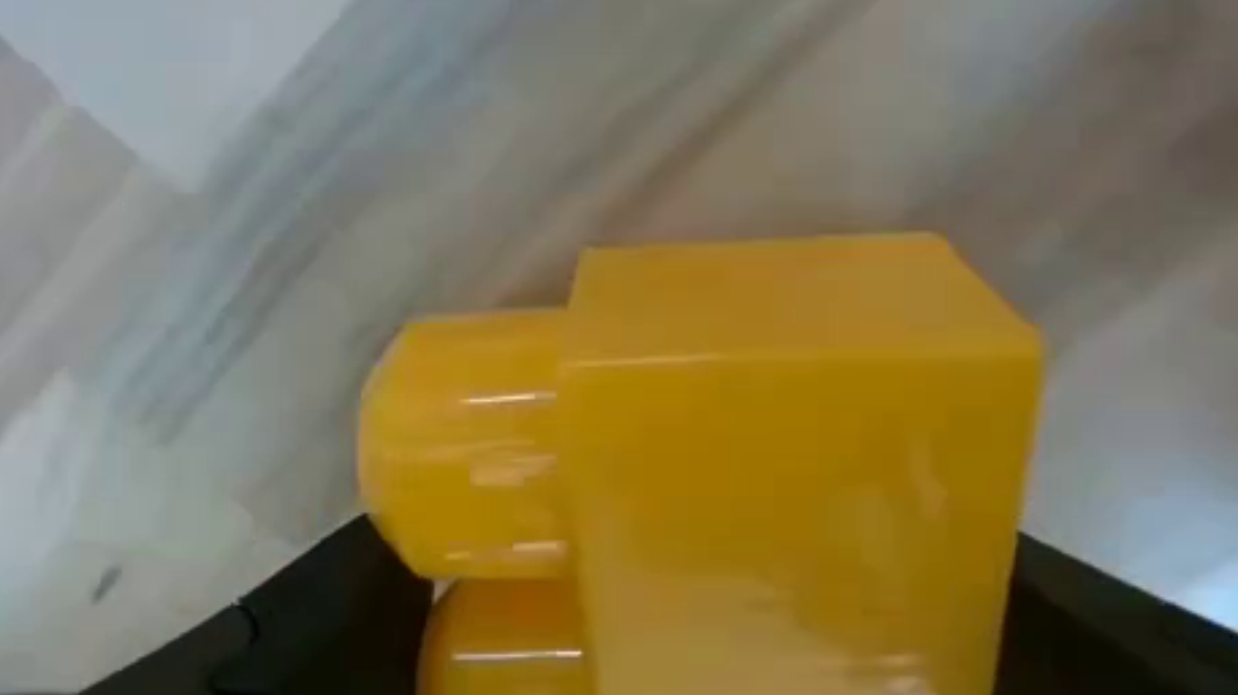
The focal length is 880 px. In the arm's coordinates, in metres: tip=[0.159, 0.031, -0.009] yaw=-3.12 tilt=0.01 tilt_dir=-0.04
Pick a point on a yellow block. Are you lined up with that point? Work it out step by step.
Yellow block: at (802, 376)
Spot straight below the gripper: (687, 538)
Error right in the picture ≈ 0.006 m
Error up in the picture ≈ 0.034 m
Picture right, in the arm's axes = (cos(yaw), sin(yaw)) = (cos(-3.12), sin(-3.12)) = (-1.000, -0.022)
Picture up, in the arm's axes = (-sin(yaw), cos(yaw)) = (0.022, -1.000)
Move = error right · picture right + error up · picture up = 0.006 · (-1.000, -0.022) + 0.034 · (0.022, -1.000) = (-0.005, -0.034) m
Goal = tip + move = (0.159, 0.031) + (-0.005, -0.034) = (0.154, -0.003) m
Length of the move = √((-0.005)² + (-0.034)²) = 0.034 m
Lined up (within 0.02 m)? 0.034 ≥ 0.02, so no
